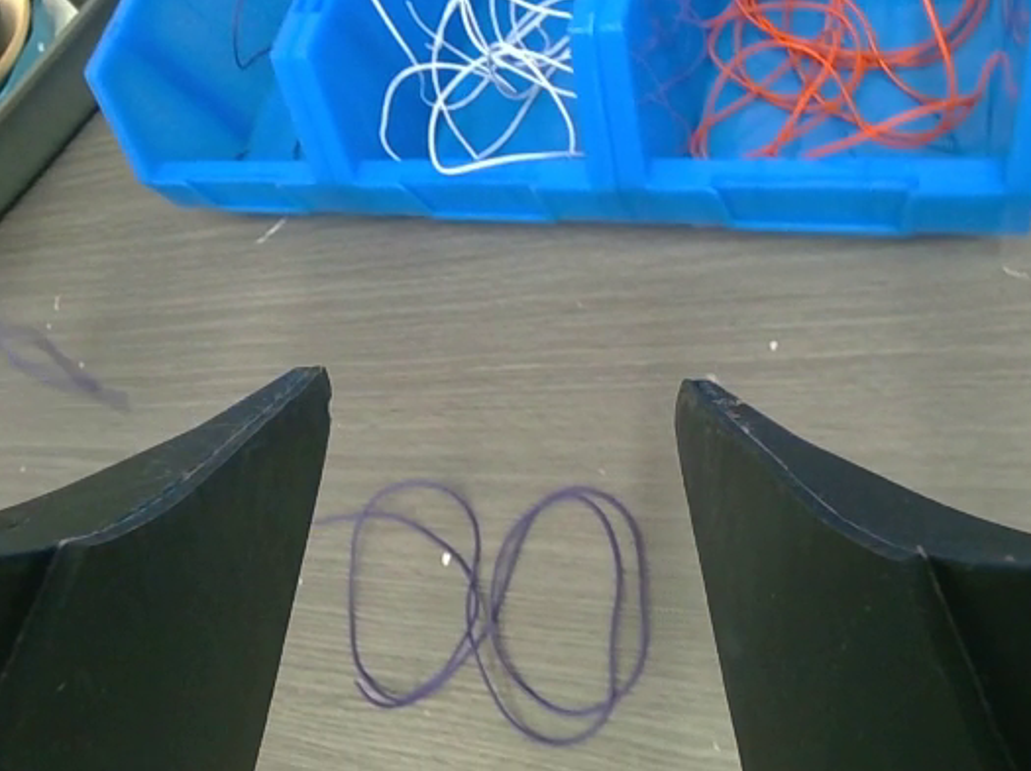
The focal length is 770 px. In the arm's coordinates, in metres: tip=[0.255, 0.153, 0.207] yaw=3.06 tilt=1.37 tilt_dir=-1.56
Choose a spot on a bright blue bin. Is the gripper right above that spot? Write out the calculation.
Bright blue bin: pixel (203, 128)
Going straight down, the gripper lands at: (709, 554)
Offset right in the image ≈ -0.274 m
Offset up in the image ≈ 0.267 m
Image right, in the arm's axes = (cos(yaw), sin(yaw)) = (cos(3.06), sin(3.06)) = (-0.997, 0.082)
Image up, in the arm's axes = (-sin(yaw), cos(yaw)) = (-0.082, -0.997)
Move = offset right × image right + offset up × image up = -0.274 × (-0.997, 0.082) + 0.267 × (-0.082, -0.997) = (0.251, -0.289) m
New position = tip + move = (0.255, 0.153) + (0.251, -0.289) = (0.506, -0.136) m
Length of the move = √(0.251² + (-0.289)²) = 0.383 m
Lined up (within 0.02 m)? 0.383 ≥ 0.02, so no
